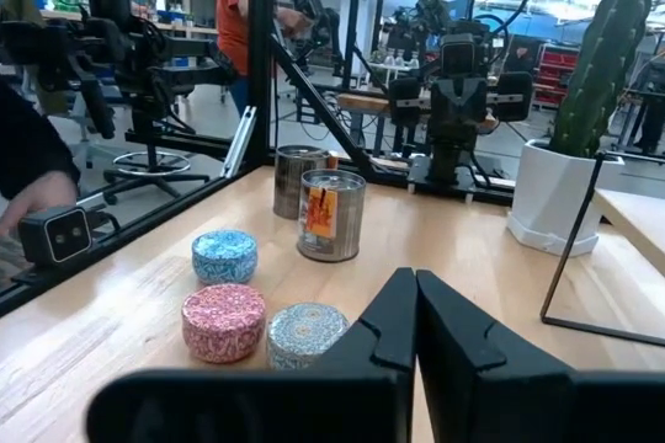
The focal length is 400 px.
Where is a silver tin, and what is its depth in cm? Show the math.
Position in the image: (334, 188)
Edges: (299, 213), (361, 218)
Span in the image = √((361 − 299)² + (218 − 213)²) = 62 px
Physical span ≈ 7.2 cm
Depth = focal length × physical span / span in the image = 400 × 7.2 / 62 = 46.5 cm
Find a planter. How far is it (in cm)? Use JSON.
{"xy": [552, 180], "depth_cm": 53.4}
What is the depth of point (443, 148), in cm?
72.5
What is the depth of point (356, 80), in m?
2.243
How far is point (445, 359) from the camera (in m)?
0.075
